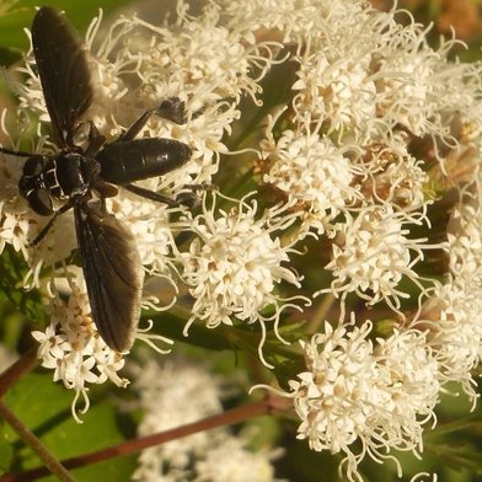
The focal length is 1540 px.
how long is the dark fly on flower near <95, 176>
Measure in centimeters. 2.0 cm
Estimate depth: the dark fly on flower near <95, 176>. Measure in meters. 0.089 m
